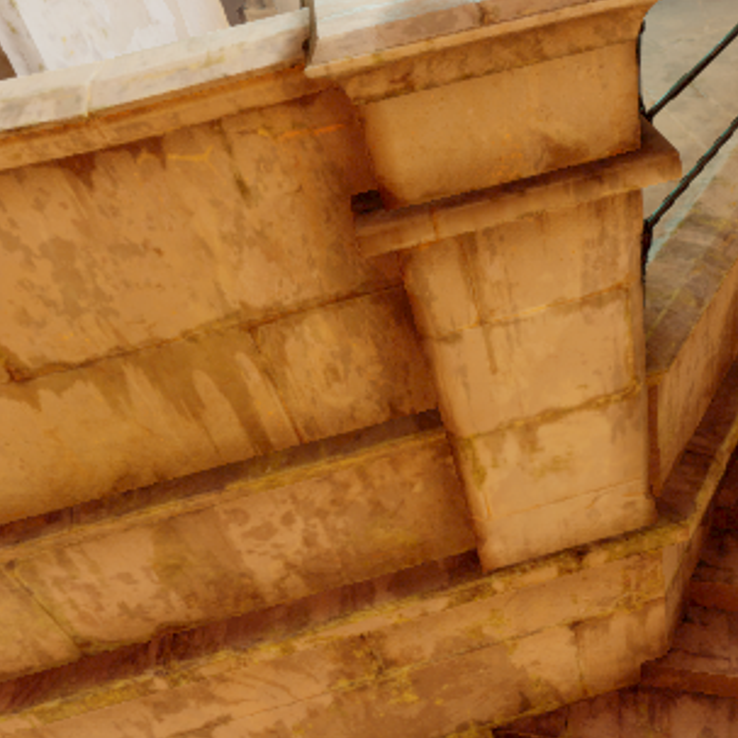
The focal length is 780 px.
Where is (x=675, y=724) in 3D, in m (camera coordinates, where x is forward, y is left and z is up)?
(3.34, -1.33, -1.50)

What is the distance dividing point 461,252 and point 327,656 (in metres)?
1.82

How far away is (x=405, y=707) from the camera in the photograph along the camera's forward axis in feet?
11.0

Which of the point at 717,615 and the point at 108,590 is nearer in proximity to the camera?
the point at 108,590

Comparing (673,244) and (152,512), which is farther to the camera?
(673,244)

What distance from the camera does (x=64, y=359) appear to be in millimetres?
2102

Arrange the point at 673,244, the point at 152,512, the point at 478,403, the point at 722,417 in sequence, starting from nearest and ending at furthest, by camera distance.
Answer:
the point at 478,403 → the point at 152,512 → the point at 673,244 → the point at 722,417

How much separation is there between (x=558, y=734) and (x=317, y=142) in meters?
2.85

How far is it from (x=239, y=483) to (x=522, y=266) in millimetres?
1040

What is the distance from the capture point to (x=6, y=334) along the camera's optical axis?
6.69ft

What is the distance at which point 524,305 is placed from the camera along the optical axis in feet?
6.45

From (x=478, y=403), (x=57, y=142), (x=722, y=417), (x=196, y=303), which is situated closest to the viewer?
(x=57, y=142)

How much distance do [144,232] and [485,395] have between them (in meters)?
0.97

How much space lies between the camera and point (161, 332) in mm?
2073

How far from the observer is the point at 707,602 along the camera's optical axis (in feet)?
11.3

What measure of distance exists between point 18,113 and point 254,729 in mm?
2539

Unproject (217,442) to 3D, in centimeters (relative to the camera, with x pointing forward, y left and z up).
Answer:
(233, 41, -19)

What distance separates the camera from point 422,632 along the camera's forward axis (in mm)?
3026

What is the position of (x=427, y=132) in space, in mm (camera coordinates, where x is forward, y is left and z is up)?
(1643, -131, 516)

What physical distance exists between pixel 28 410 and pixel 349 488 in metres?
0.91

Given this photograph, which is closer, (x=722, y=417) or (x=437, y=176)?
(x=437, y=176)

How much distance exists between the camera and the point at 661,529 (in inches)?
102

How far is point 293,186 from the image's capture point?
6.02ft
